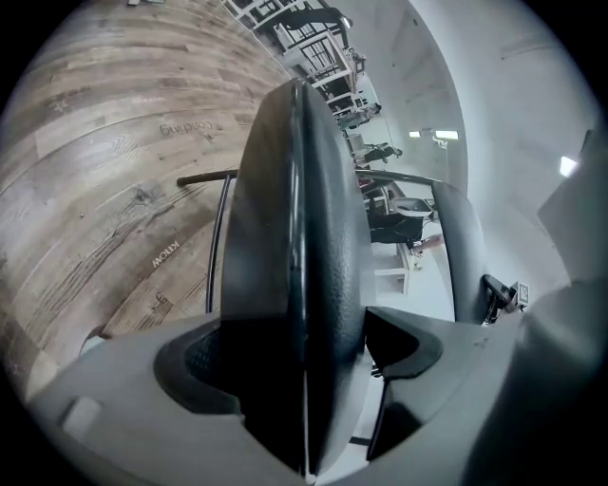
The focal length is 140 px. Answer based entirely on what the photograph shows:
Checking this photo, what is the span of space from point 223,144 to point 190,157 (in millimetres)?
165

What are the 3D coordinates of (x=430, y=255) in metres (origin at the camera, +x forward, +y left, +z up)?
(2.058, -2.268, -0.245)

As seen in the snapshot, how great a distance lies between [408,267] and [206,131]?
2095 mm

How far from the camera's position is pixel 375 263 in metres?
2.51

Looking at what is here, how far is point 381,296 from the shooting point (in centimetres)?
196.5

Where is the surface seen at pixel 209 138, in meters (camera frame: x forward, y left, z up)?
(0.401, 0.346, 0.384)

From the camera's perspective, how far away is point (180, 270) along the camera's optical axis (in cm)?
30.6

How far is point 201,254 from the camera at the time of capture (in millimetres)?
365

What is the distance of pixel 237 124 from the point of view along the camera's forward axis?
0.52 metres

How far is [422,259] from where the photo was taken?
6.883ft

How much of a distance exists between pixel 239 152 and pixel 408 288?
89.59 inches

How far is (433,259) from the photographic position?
1969mm

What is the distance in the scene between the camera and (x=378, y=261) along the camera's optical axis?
2503mm

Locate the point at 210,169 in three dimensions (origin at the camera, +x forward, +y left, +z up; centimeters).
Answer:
(41.1, 32.0, 25.1)

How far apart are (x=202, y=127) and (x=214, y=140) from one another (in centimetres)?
6.5

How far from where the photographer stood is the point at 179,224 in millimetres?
317

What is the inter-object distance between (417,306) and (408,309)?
0.492 feet
